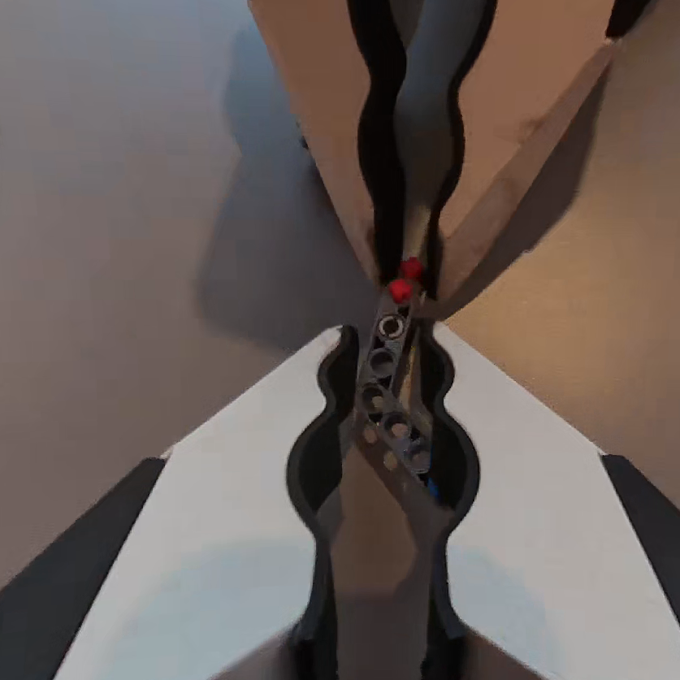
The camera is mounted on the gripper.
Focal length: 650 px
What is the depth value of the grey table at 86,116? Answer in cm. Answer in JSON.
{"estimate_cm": 18.5}
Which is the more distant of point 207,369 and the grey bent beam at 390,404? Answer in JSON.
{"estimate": "point 207,369"}
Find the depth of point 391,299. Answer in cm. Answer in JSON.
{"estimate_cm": 14.5}
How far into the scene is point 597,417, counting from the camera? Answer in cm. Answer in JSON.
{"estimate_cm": 14.9}
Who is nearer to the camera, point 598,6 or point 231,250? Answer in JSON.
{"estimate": "point 598,6"}
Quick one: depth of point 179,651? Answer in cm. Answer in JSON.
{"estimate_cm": 6.8}
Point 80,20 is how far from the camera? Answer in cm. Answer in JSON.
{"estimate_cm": 19.1}
